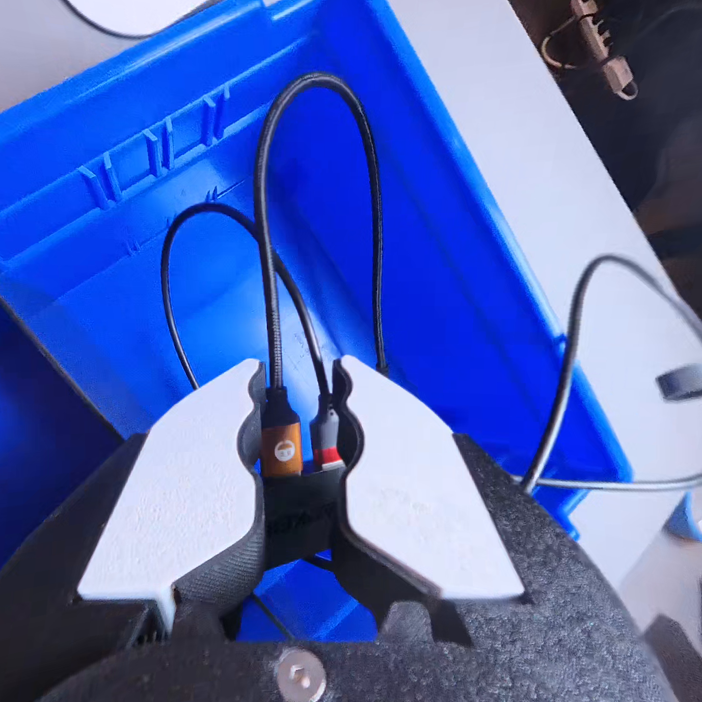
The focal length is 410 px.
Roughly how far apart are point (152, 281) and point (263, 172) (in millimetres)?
100

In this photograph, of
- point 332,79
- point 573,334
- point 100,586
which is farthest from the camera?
point 573,334

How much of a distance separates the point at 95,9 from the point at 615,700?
287mm

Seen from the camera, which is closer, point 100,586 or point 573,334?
point 100,586

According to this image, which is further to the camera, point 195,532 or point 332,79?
point 332,79

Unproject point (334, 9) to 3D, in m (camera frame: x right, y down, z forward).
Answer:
(-0.007, -0.108, 0.144)

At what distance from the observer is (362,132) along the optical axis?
0.483 feet

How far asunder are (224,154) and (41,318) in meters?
0.10

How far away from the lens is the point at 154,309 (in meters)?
0.19

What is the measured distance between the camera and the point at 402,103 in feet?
0.49

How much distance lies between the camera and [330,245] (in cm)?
22.9

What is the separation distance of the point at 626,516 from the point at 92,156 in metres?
0.40

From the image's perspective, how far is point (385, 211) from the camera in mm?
184

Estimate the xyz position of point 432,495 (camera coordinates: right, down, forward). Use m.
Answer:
(0.015, 0.028, 0.079)

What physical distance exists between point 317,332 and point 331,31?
12.7 cm

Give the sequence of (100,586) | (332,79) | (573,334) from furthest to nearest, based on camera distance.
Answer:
1. (573,334)
2. (332,79)
3. (100,586)

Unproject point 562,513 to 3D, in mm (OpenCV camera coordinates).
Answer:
(85, 68, 174)

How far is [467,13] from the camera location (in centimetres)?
28.0

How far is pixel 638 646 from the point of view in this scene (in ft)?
0.19

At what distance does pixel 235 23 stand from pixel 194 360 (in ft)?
0.44

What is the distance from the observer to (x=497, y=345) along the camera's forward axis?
18.4 centimetres

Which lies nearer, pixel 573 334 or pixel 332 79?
pixel 332 79

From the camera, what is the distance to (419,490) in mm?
80
